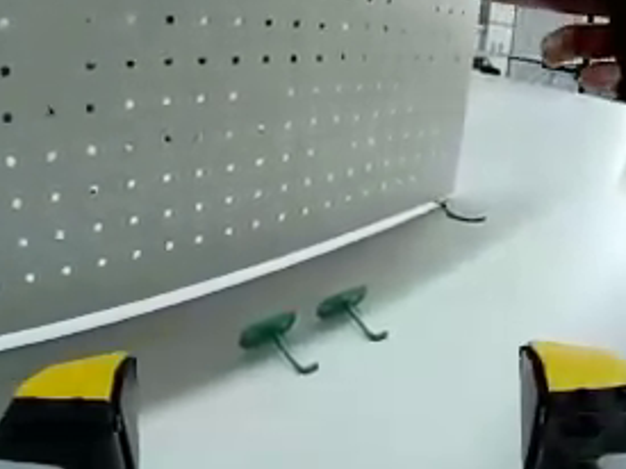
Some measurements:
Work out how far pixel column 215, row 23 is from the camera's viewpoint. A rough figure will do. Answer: 28 cm
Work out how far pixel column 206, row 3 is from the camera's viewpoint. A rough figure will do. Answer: 27 cm
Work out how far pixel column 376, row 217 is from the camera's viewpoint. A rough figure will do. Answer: 49 cm
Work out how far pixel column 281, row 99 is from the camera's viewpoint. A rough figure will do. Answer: 35 cm
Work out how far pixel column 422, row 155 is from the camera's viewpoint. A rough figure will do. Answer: 51 cm
